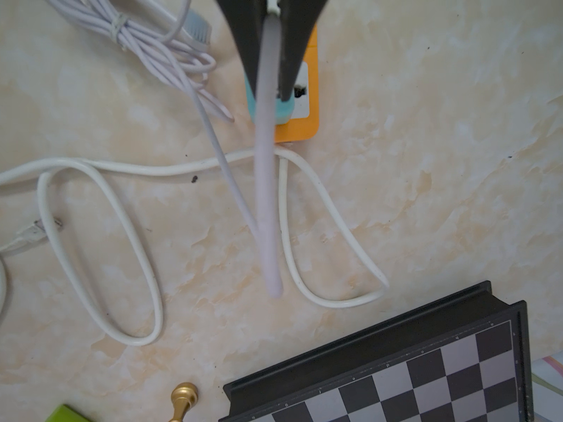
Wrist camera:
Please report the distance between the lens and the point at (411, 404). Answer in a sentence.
The point at (411, 404) appears at a camera distance of 0.246 m.
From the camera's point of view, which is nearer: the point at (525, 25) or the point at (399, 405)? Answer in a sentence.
Looking at the point at (525, 25) and the point at (399, 405), the camera sits closer to the point at (525, 25).
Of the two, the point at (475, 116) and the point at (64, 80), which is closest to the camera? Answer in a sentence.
For the point at (475, 116) versus the point at (64, 80), closer to the camera is the point at (64, 80).
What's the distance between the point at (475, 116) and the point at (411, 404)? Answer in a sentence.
Going straight from the point at (475, 116) to the point at (411, 404) covers 0.272 m.
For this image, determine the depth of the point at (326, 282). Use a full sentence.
The distance from the camera to the point at (326, 282) comes out to 0.244 m.
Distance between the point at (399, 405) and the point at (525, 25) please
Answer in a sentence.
The point at (399, 405) and the point at (525, 25) are 0.344 m apart.
